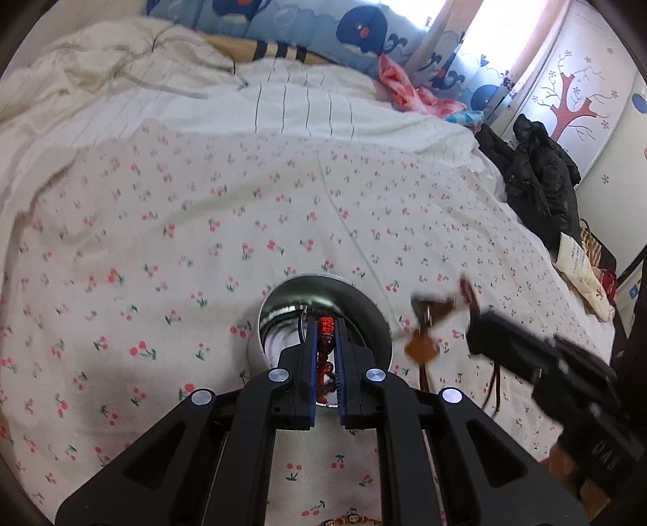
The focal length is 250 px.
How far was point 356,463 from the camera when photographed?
13.7cm

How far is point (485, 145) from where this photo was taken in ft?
2.537

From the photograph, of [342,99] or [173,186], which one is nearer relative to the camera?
[173,186]

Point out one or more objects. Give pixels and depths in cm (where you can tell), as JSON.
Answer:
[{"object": "red bracelet", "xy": [326, 344]}, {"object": "tin", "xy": [364, 308], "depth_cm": 19.1}]

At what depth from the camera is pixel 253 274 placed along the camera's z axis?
20.9 centimetres

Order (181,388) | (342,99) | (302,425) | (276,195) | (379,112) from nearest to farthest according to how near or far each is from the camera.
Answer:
(302,425), (181,388), (276,195), (342,99), (379,112)

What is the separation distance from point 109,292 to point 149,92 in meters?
0.465

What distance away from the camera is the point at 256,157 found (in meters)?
0.300

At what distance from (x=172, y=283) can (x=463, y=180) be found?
687 mm

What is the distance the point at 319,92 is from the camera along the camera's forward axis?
1.573 ft

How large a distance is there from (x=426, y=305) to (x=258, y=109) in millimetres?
470

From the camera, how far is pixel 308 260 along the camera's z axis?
0.243 metres

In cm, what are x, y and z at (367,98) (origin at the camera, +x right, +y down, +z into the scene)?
(15.3, -55.5, 69.5)

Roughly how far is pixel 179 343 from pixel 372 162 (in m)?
0.382

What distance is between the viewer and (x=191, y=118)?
323 mm

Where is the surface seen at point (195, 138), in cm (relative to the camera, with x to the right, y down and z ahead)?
(-18.4, -18.3, 29.9)

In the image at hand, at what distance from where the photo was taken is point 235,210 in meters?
0.248

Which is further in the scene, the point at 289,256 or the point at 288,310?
the point at 289,256
